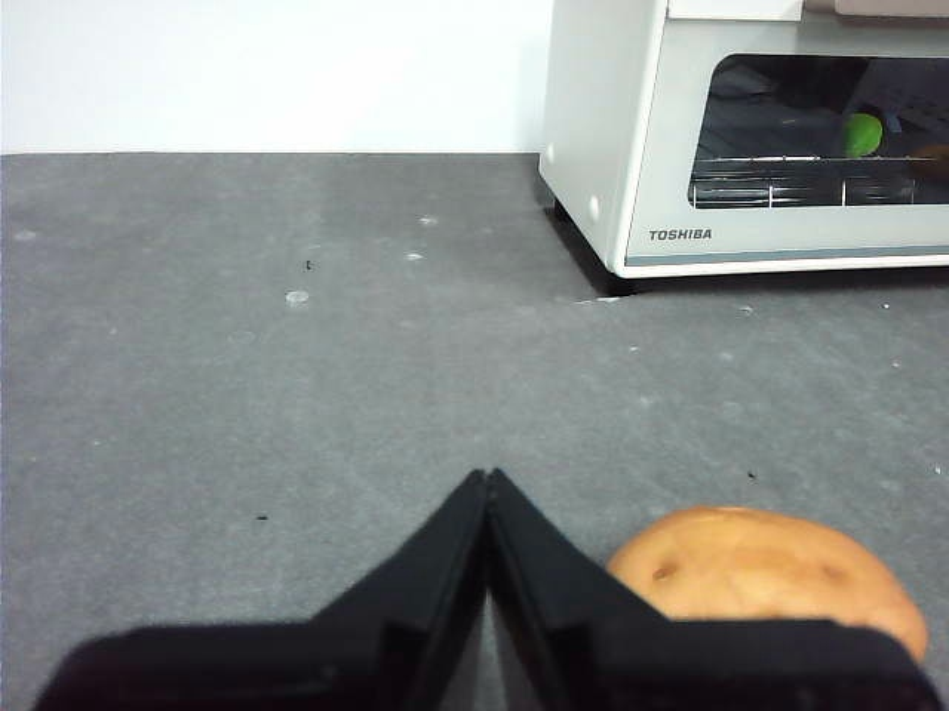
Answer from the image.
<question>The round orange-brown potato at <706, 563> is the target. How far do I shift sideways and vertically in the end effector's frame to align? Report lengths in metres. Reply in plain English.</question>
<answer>To line the gripper up with the round orange-brown potato at <706, 563> in its own frame, it should move 0.062 m right and 0.053 m down.</answer>
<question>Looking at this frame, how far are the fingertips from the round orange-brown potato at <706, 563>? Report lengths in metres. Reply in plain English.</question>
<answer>Distance from the claw tips to the round orange-brown potato at <706, 563> is estimated at 0.099 m.</answer>
